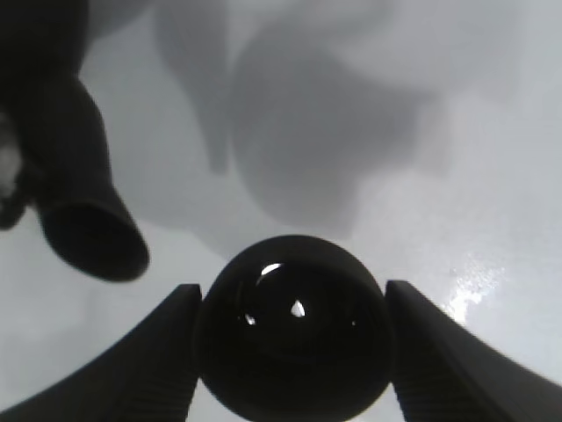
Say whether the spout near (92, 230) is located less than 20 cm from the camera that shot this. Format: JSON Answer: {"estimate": true}
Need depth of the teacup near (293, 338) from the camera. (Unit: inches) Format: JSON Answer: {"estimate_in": 4.7}
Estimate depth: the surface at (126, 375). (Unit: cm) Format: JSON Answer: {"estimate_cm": 7.5}
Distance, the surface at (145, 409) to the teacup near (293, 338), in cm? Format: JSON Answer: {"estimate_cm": 5.5}
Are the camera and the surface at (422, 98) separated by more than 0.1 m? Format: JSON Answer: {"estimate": true}
